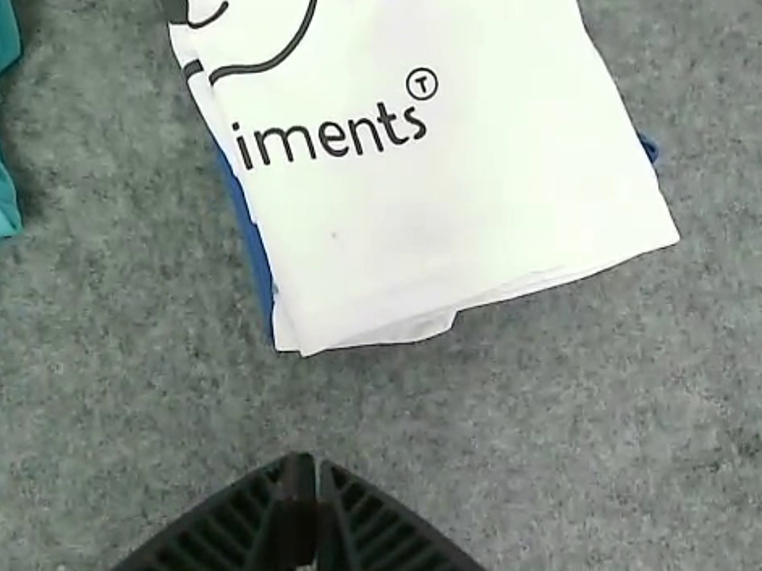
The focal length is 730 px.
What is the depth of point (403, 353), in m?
0.29
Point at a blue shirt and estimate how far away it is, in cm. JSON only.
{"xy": [248, 227], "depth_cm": 26.4}
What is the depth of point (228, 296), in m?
0.28
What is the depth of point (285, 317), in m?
0.26
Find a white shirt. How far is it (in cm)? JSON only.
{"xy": [429, 149], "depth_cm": 26.8}
